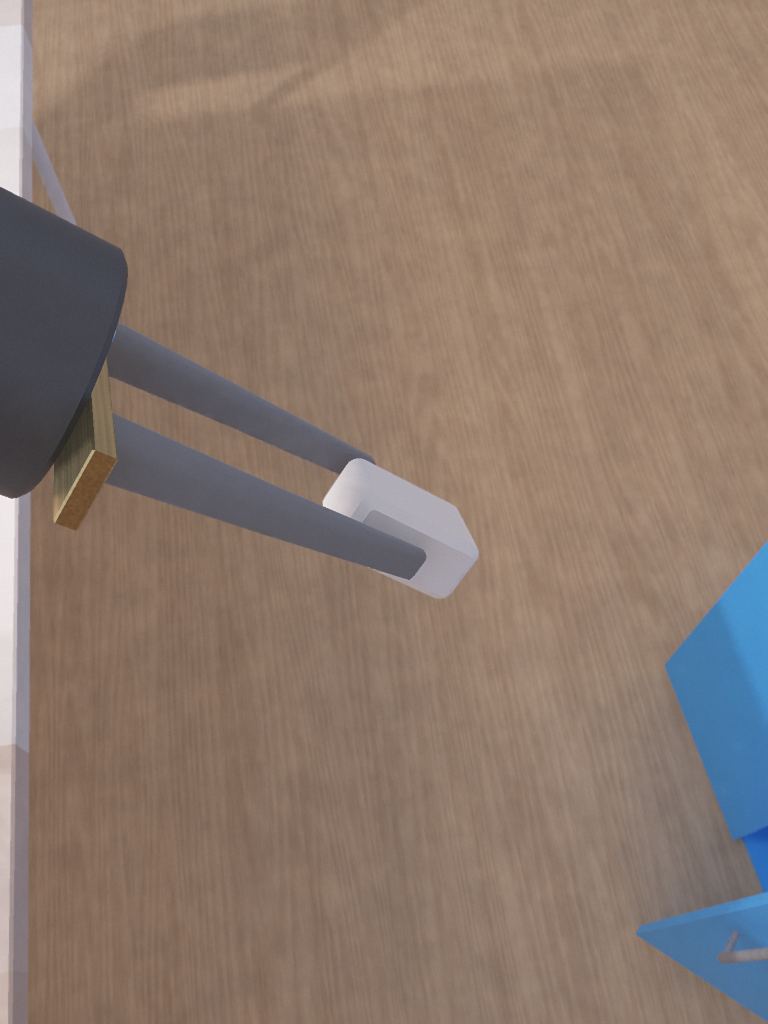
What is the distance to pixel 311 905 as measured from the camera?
1.402m

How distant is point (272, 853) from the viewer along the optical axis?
1.435m

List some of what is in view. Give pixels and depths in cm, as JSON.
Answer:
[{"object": "plug", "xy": [407, 523], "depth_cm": 28.8}]

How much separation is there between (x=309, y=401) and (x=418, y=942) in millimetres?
951

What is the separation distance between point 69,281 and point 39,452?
41 millimetres

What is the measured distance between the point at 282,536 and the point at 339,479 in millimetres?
52

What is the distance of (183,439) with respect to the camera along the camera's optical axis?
1.763 meters

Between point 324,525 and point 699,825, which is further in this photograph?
point 699,825

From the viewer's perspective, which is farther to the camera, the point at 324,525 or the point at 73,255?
the point at 324,525

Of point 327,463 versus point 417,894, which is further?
point 417,894

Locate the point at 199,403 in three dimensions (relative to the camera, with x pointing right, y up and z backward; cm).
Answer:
(-5.8, 3.4, -30.1)

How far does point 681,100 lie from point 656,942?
1.763m

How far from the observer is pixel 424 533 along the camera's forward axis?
0.290m

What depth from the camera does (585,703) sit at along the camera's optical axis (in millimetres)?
1534

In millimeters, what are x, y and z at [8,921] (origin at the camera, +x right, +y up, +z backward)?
(-227, -248, -577)

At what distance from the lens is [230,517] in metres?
0.250

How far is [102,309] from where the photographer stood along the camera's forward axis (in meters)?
0.227

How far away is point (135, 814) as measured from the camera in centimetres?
146.2
